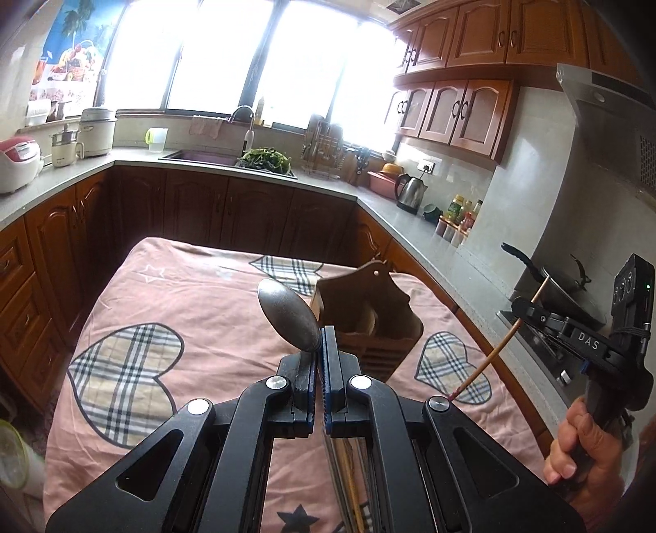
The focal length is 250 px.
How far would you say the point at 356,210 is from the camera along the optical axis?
4.500ft

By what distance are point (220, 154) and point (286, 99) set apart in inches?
26.71

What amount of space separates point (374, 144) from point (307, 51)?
98.5 cm

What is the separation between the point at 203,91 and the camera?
1.452 metres

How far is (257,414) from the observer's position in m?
0.061

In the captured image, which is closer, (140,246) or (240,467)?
(240,467)

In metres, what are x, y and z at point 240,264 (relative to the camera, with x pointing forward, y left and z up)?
(0.559, 0.171, 0.010)

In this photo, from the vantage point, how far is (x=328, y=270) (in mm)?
645

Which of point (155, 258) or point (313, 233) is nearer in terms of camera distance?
point (155, 258)

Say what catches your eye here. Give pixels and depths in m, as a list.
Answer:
- metal spoon [289,314]: 0.095 m
- bench [197,312]: 0.393 m
- wooden utensil holder [369,324]: 0.304 m

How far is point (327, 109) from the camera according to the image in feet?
5.680

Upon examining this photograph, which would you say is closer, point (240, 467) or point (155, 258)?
point (240, 467)

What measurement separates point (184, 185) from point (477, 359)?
4.643 ft

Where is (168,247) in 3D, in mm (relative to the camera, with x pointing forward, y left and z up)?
(518, 344, 50)

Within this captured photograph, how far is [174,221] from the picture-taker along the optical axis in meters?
1.232

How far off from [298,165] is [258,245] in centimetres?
68.0

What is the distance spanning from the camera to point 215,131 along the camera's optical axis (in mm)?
1466

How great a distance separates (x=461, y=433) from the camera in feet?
0.165
